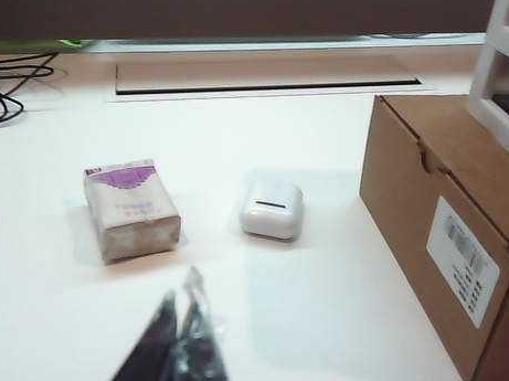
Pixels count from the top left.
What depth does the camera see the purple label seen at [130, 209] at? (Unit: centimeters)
about 33.5 centimeters
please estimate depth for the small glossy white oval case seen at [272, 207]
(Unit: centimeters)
about 34.9 centimeters
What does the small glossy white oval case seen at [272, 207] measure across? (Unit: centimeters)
about 4.2 centimeters
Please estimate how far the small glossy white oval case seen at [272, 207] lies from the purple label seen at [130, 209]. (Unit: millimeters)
about 97 millimeters
